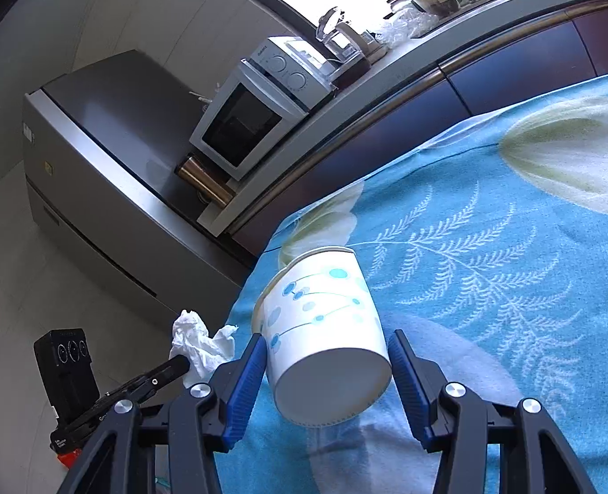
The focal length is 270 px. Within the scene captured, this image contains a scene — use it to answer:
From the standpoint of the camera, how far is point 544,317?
87mm

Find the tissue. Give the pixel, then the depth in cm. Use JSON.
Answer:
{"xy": [200, 342], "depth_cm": 21.4}

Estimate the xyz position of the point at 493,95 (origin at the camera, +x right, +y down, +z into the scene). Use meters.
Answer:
(0.337, -0.293, 0.358)

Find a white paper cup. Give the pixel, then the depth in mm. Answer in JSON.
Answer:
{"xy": [324, 333], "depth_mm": 103}

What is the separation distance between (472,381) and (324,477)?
101 millimetres

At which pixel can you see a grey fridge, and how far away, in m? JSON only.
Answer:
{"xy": [102, 163], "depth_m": 0.649}

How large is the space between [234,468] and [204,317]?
0.98 metres

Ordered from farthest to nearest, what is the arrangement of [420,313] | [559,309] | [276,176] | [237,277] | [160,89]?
[160,89], [237,277], [276,176], [420,313], [559,309]

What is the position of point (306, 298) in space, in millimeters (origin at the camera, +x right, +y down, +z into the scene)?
(1, 24, 124)

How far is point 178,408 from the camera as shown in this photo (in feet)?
0.22

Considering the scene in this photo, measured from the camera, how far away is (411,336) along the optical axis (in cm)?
14.5

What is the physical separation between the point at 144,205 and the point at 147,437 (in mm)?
803

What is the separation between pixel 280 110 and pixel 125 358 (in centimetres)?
146.0

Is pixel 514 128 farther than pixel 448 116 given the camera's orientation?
No

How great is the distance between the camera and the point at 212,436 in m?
0.06

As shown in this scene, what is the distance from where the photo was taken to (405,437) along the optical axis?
104 mm

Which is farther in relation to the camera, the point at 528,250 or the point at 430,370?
the point at 528,250

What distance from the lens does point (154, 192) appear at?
2.486ft

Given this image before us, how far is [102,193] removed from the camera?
0.69 meters

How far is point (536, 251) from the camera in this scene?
10.9cm
